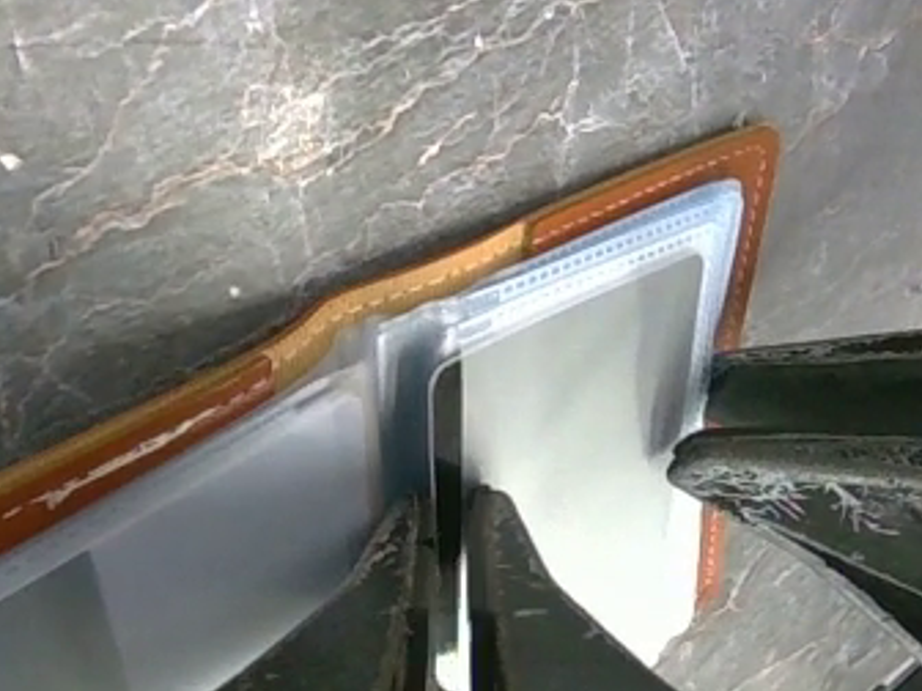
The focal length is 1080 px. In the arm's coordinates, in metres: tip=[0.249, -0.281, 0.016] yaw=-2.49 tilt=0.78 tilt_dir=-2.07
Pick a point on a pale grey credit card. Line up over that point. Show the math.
Pale grey credit card: at (574, 420)
Going straight down, the gripper lands at: (409, 492)
Error right in the picture: about 0.026 m
Error up in the picture: about 0.005 m
Picture right, in the arm's axes = (cos(yaw), sin(yaw)) = (cos(-2.49), sin(-2.49)) = (-0.795, -0.606)
Picture up, in the arm's axes = (-sin(yaw), cos(yaw)) = (0.606, -0.795)
Move = error right * picture right + error up * picture up = 0.026 * (-0.795, -0.606) + 0.005 * (0.606, -0.795) = (-0.018, -0.020) m
Target = tip + move = (0.249, -0.281) + (-0.018, -0.020) = (0.231, -0.301) m
Length of the move = sqrt((-0.018)^2 + (-0.020)^2) = 0.027 m
Already lined up (within 0.02 m)? 0.027 >= 0.02, so no
